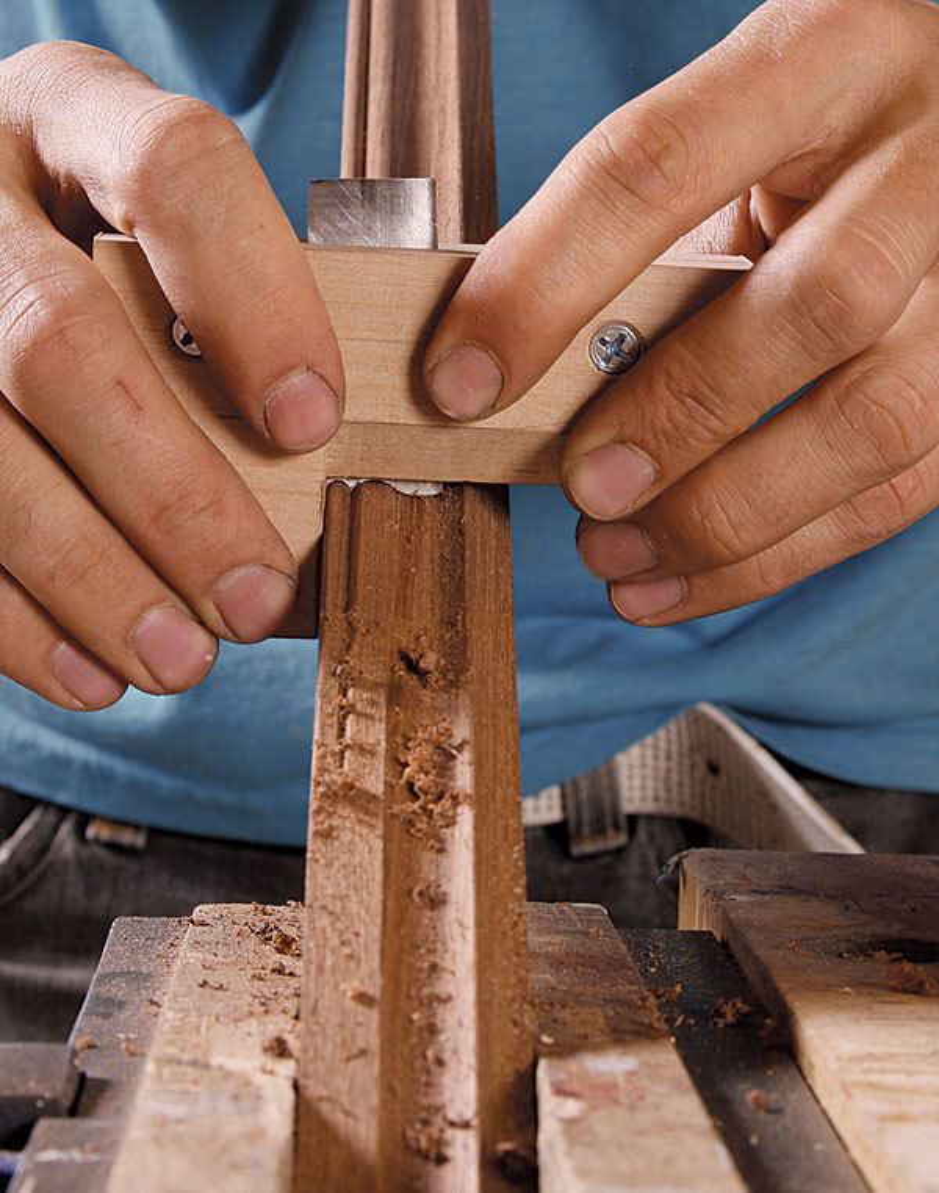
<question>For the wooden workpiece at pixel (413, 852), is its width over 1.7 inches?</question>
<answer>no</answer>
